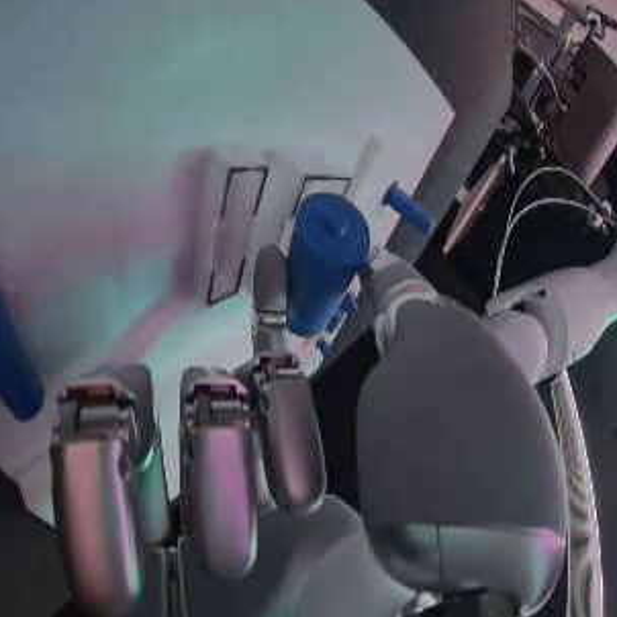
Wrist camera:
Work out how far pixel <152, 362> is from the camera's viewpoint. I need it in centimetres. Just the number. 12.8
Could you estimate how far pixel <225, 76> is from the camera (centimetres)? Just the number. 7.8
Guess how far pixel <219, 129> is from the lens. I need it in centimetres. Just the number. 8.9
Of pixel <158, 303> and pixel <272, 78>, which is a longer way from the camera? pixel <158, 303>
